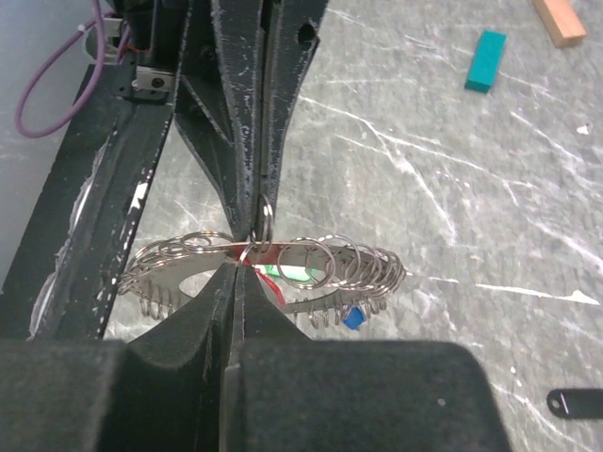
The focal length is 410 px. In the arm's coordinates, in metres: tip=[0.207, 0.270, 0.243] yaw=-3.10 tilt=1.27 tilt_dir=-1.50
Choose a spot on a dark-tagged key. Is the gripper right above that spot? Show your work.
Dark-tagged key: at (578, 402)
Where the gripper would land: (273, 346)
Error right in the picture ≈ 0.242 m
Error up in the picture ≈ -0.046 m
Picture right, in the arm's axes = (cos(yaw), sin(yaw)) = (cos(-3.10), sin(-3.10)) = (-0.999, -0.042)
Picture up, in the arm's axes = (-sin(yaw), cos(yaw)) = (0.042, -0.999)
Move = error right × picture right + error up × picture up = 0.242 × (-0.999, -0.042) + (-0.046) × (0.042, -0.999) = (-0.244, 0.036) m
New position = tip + move = (0.207, 0.270) + (-0.244, 0.036) = (-0.037, 0.306) m
Distance to move = √((-0.244)² + 0.036²) = 0.247 m
Lined up (within 0.02 m)? 0.247 ≥ 0.02, so no
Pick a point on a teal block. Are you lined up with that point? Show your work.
Teal block: at (486, 58)
Where the gripper would land: (273, 346)
Error right in the picture ≈ 0.239 m
Error up in the picture ≈ 0.298 m
Picture right, in the arm's axes = (cos(yaw), sin(yaw)) = (cos(-3.10), sin(-3.10)) = (-0.999, -0.042)
Picture up, in the arm's axes = (-sin(yaw), cos(yaw)) = (0.042, -0.999)
Move = error right × picture right + error up × picture up = 0.239 × (-0.999, -0.042) + 0.298 × (0.042, -0.999) = (-0.226, -0.308) m
New position = tip + move = (0.207, 0.270) + (-0.226, -0.308) = (-0.019, -0.038) m
Distance to move = √((-0.226)² + (-0.308)²) = 0.382 m
Lined up (within 0.02 m)? 0.382 ≥ 0.02, so no
